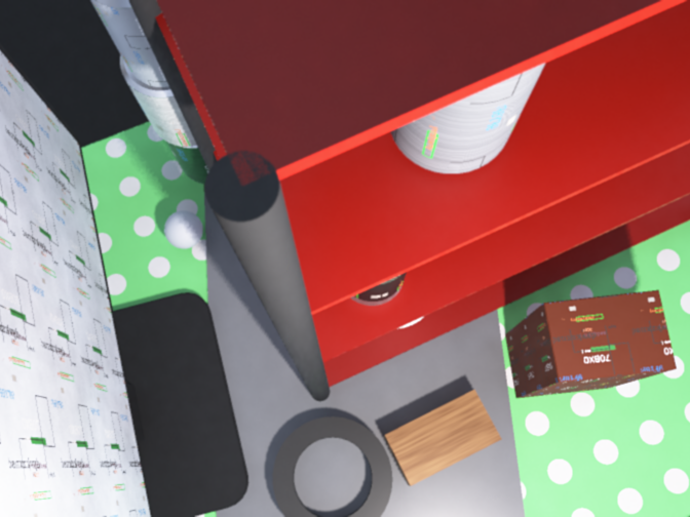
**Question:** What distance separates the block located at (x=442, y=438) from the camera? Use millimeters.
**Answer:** About 737 mm

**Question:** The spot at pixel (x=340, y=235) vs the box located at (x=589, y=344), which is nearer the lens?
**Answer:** The spot at pixel (x=340, y=235)

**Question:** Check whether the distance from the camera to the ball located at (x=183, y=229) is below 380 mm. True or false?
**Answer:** False

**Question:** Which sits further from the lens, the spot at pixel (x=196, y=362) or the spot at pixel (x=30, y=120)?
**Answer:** The spot at pixel (x=196, y=362)

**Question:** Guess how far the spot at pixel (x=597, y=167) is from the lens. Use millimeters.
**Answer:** About 415 mm

